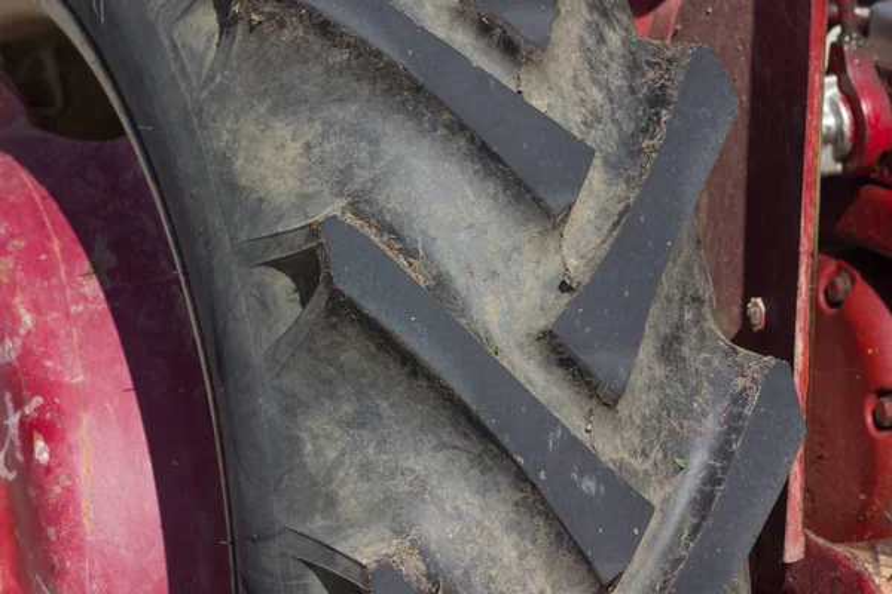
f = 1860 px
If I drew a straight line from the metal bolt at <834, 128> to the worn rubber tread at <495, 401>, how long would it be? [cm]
34.1 centimetres.
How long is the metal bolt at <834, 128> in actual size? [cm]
5.4 centimetres.
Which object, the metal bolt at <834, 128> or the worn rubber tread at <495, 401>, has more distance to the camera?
The metal bolt.
